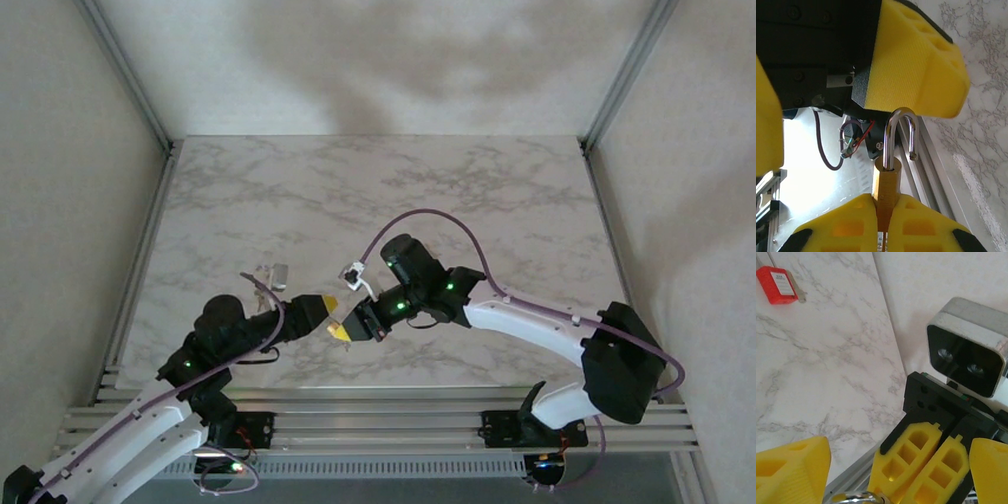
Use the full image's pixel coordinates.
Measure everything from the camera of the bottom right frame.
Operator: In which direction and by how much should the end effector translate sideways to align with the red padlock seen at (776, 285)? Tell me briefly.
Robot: Roughly 17.2 cm left for the red padlock seen at (776, 285).
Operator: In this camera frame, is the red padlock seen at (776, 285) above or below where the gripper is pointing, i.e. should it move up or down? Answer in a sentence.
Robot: Go up to aim at the red padlock seen at (776, 285).
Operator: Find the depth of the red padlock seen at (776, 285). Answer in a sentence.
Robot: It's roughly 29.0 cm from the lens.
